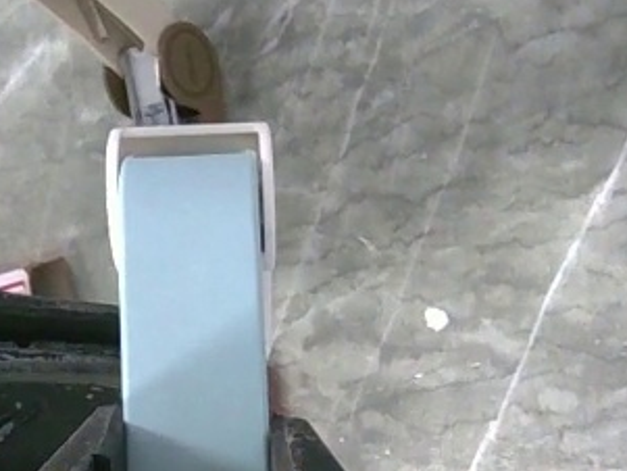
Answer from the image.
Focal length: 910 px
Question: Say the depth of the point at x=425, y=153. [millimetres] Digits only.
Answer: 256

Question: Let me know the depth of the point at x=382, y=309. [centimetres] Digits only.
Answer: 26.8

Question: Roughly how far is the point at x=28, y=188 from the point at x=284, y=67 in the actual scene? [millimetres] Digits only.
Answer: 132

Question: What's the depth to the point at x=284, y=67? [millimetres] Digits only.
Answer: 281

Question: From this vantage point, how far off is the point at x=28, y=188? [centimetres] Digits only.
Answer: 35.5

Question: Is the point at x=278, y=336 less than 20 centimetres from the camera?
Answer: No

